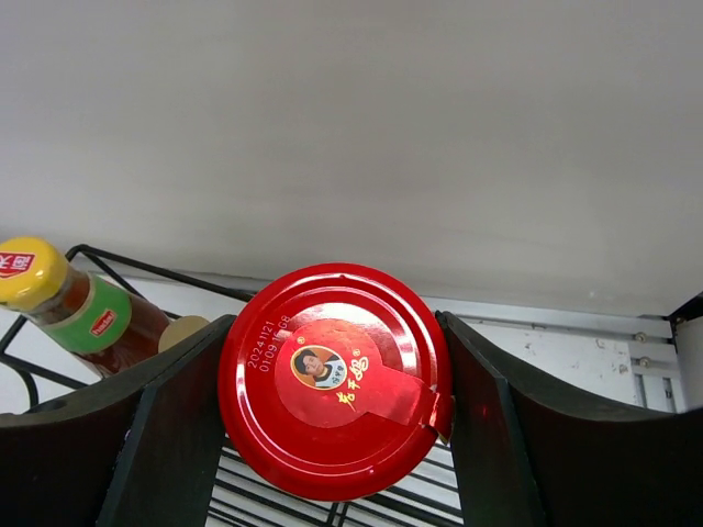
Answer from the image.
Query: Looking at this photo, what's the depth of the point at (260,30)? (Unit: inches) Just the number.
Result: 10.5
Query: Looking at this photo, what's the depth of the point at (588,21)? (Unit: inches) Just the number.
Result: 9.1
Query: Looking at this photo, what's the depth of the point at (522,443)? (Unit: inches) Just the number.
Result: 2.9
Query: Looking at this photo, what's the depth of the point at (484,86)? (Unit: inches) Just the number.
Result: 10.9
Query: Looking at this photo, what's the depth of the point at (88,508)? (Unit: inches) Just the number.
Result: 2.6
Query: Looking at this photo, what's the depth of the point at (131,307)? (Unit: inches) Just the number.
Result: 9.6
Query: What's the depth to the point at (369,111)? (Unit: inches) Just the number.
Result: 12.1
